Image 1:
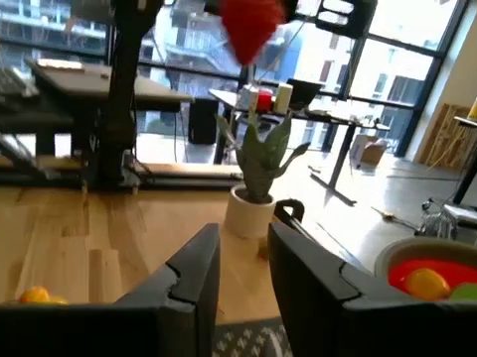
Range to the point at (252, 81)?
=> 3.85 meters
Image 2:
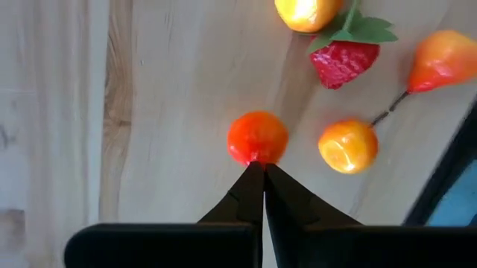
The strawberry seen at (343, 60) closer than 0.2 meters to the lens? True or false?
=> true
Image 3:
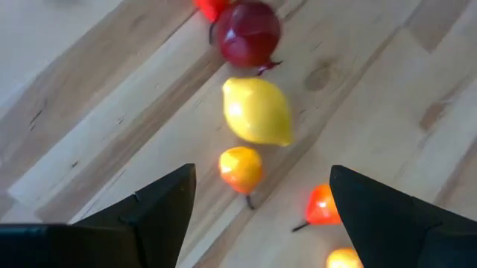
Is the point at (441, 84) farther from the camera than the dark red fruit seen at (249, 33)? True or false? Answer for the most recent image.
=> true
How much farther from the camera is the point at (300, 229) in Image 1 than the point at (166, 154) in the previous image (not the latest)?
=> 0.55 meters
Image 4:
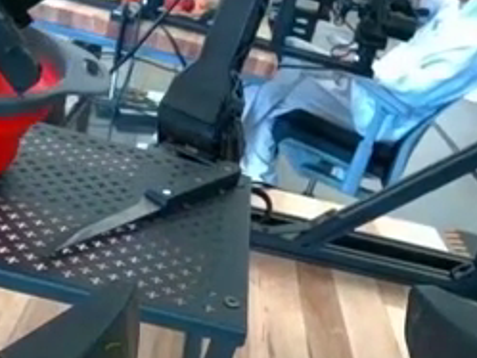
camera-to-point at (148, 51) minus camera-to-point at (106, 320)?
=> 1.56 meters
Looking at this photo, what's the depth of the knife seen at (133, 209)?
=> 0.41 meters
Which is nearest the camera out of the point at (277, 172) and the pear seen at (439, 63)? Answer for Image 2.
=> the point at (277, 172)
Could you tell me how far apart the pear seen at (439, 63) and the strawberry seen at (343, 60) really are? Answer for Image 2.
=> 0.06 meters
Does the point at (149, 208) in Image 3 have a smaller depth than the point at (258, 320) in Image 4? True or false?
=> true
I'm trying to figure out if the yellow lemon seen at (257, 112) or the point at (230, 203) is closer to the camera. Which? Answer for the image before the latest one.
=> the yellow lemon seen at (257, 112)
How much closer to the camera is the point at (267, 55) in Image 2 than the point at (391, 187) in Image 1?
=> 3.96 meters
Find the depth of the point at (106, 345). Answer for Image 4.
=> 0.08 meters
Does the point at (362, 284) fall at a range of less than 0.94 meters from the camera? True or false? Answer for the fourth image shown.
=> true
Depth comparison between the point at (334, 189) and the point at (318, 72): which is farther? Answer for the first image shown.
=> the point at (318, 72)
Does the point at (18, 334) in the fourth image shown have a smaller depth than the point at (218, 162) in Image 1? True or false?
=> true
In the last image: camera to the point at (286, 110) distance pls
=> 2.28 meters
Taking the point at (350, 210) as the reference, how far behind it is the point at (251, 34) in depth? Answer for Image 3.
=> 0.07 meters
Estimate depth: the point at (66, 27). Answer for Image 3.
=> 0.17 meters
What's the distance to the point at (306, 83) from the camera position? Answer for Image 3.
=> 0.20 meters
